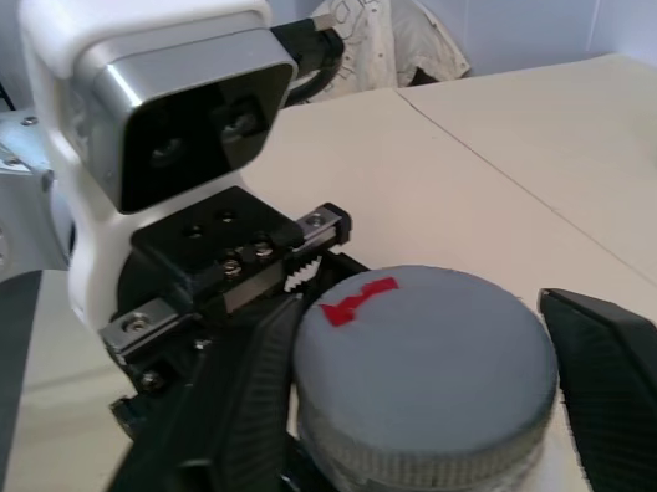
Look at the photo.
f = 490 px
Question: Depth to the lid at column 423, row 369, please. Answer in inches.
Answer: approximately 3.3 inches

